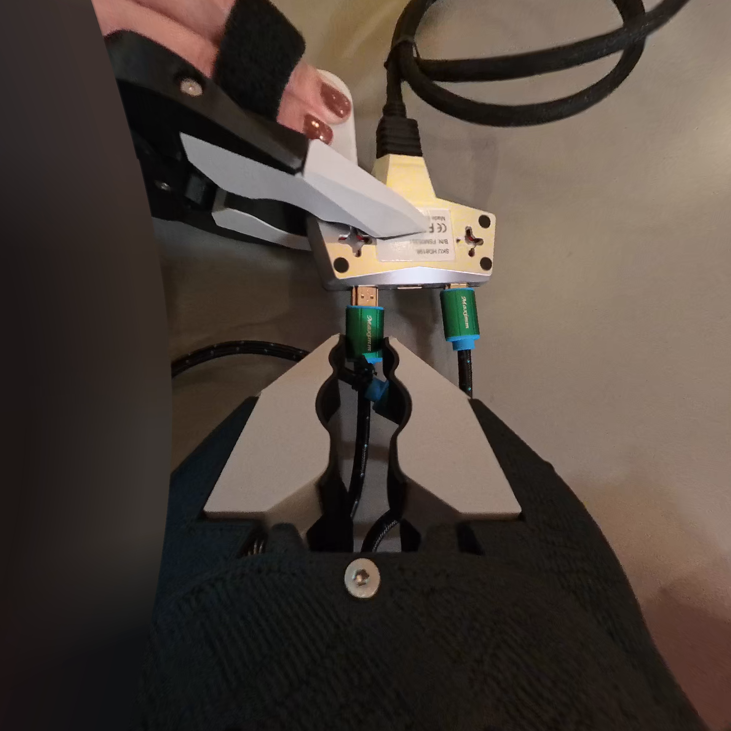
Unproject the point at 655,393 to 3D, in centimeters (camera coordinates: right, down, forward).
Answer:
(17.6, 1.7, 18.6)

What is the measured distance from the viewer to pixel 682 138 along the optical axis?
0.214 meters

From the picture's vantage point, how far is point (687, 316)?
195 millimetres

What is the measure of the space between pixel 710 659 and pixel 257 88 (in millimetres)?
343

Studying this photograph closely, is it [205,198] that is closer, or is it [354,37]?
[205,198]

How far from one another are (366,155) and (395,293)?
9.4 centimetres

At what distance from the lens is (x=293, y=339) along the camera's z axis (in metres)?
0.176

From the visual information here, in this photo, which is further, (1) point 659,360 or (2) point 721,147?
(2) point 721,147

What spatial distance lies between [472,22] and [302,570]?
334 millimetres

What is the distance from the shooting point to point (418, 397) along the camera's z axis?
96 millimetres

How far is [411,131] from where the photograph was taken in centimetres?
14.8

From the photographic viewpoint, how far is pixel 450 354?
0.595 ft

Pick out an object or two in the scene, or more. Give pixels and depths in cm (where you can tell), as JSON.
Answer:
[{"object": "thick black cable", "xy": [514, 91]}, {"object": "switch", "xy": [407, 253], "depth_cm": 14.7}, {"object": "green plug", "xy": [364, 328], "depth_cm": 14.6}, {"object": "grey table", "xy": [593, 316], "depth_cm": 19.1}]

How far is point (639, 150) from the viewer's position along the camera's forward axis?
0.211 metres

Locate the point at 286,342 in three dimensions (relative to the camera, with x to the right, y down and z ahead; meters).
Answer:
(-0.045, -0.013, 0.175)

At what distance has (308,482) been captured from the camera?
70mm

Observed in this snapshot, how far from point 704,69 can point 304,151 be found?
326 millimetres

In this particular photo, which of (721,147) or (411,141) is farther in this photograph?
(721,147)
